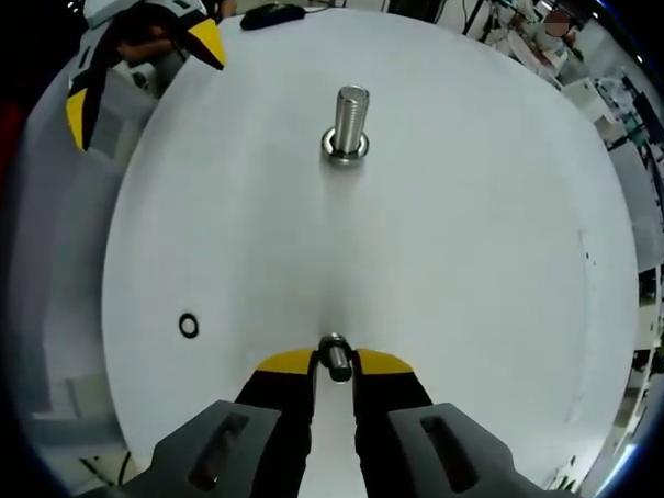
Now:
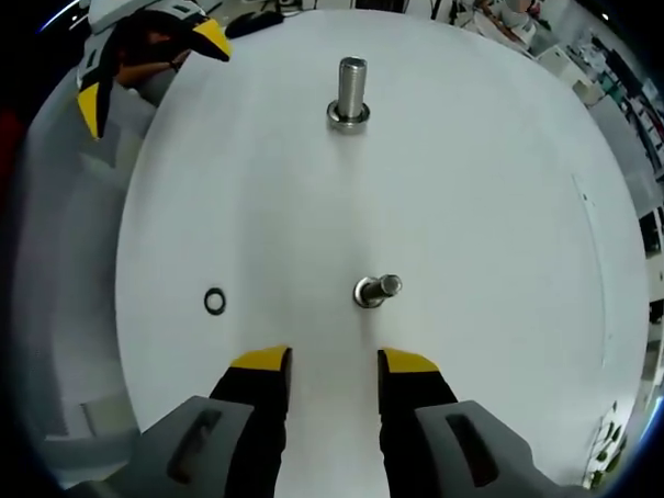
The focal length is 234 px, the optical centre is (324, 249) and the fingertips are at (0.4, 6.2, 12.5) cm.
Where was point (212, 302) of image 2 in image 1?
[186, 326]
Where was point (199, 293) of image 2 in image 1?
[175, 316]
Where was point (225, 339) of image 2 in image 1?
[197, 360]
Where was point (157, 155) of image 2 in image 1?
[149, 160]
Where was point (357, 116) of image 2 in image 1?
[353, 152]
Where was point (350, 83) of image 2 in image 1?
[348, 118]
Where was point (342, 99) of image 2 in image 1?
[339, 132]
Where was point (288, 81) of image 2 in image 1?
[290, 93]
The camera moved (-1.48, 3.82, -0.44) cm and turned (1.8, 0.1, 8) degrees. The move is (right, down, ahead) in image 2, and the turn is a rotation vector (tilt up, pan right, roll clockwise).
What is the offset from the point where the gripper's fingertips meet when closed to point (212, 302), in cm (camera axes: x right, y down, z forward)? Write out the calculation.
Match in image 1: (186, 326)
Lens distortion: too large to triangulate
Estimated depth ≈ 14.7 cm
Right of the camera ≈ -7.8 cm
Down from the camera ≈ 3.7 cm
From the fingertips = (right, down, depth) - fingertips = (-7.8, 3.7, 14.7) - (0.4, 6.2, 12.5) = (-8.2, -2.5, 2.2) cm
Between the fingers? no
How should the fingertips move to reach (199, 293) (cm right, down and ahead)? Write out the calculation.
Match in image 1: (175, 316)
Lens distortion: too large to triangulate
Estimated depth ≈ 14.9 cm
Right of the camera ≈ -9.0 cm
Down from the camera ≈ 3.2 cm
From the fingertips = (right, down, depth) - fingertips = (-9.0, 3.2, 14.9) - (0.4, 6.2, 12.5) = (-9.4, -3.0, 2.4) cm
Between the fingers? no
